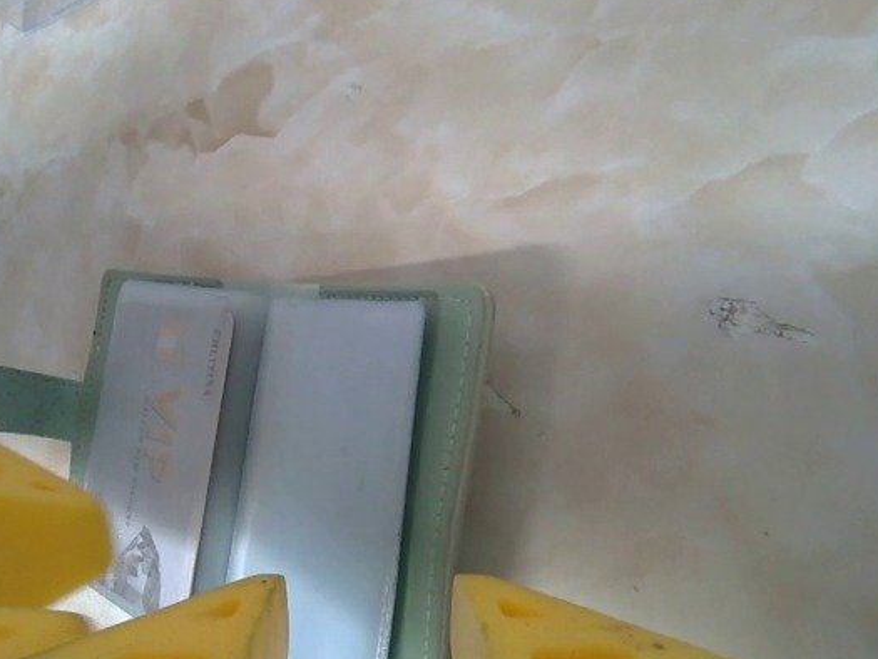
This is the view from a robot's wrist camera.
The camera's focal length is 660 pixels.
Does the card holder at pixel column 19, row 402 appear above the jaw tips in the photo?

yes

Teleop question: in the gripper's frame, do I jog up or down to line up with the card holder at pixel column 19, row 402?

down

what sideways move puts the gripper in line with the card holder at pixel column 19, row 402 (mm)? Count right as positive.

-112

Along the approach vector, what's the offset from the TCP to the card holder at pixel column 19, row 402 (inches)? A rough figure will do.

5

